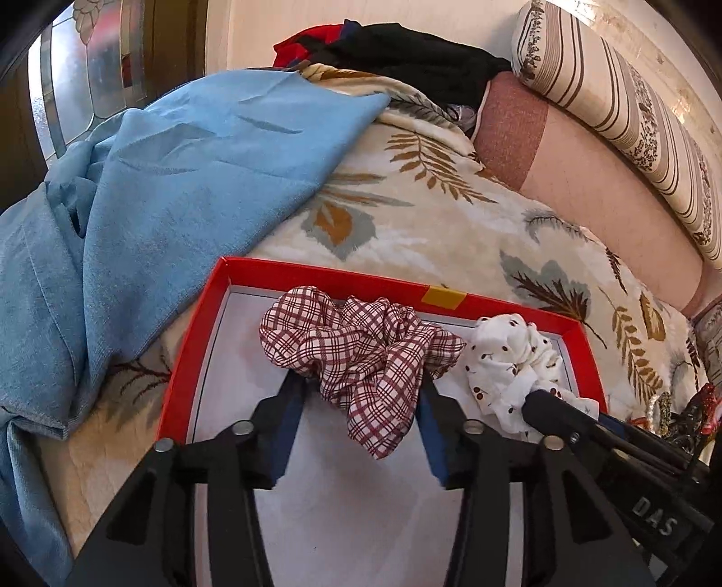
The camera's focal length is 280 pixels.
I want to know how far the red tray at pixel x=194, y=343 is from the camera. Roughly 4.4 inches.
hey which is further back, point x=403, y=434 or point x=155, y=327 Point x=155, y=327.
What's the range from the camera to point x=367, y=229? Roughly 8.4 inches.
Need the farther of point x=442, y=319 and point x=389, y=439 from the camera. Point x=442, y=319.
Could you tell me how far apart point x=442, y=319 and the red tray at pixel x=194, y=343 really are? Roughly 5.5 inches.
